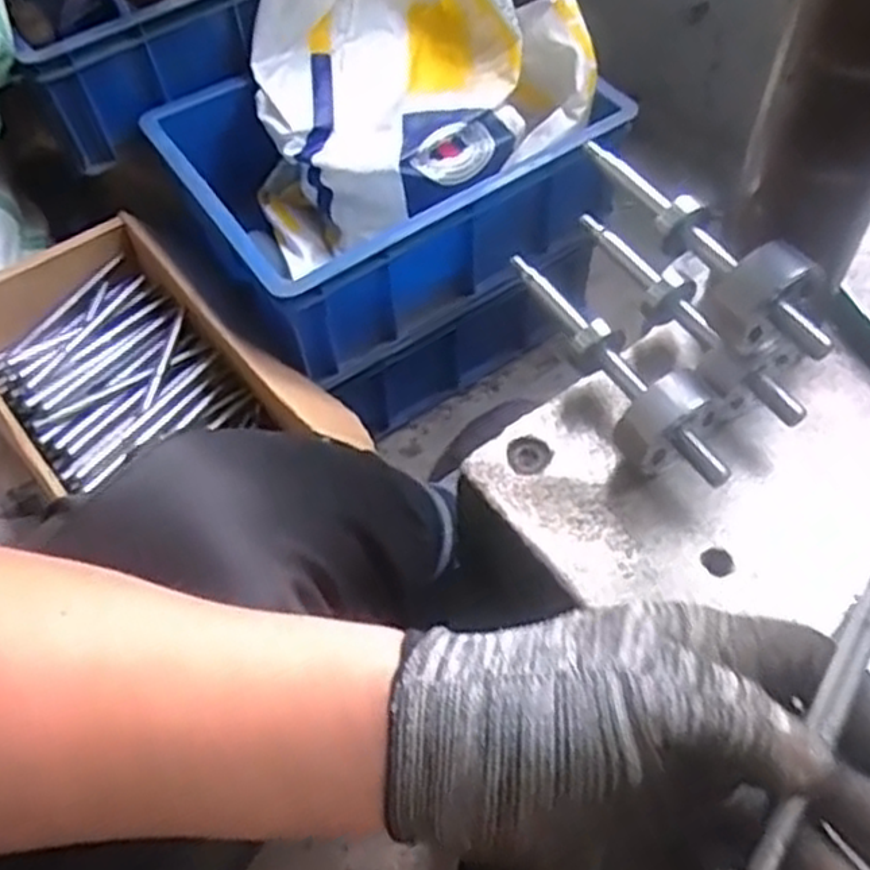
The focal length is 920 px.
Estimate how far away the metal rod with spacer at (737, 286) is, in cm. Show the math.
Edges: (587, 149), (821, 273)
Actual size ≈ 12.7 cm
Size in pixels = √((821 - 587)² + (273 - 149)²) = 265 px
Distance = focal length × actual size / size in pixels = 920 × 12.7 / 265 = 44.1 cm
